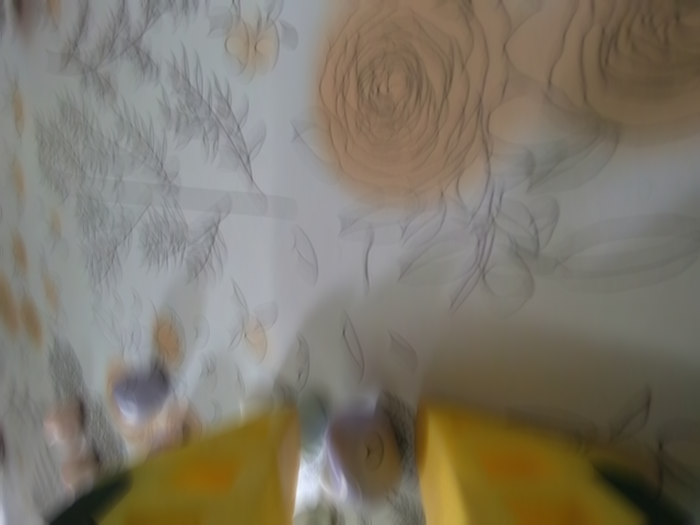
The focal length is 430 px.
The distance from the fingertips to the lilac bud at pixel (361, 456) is 0.6cm.
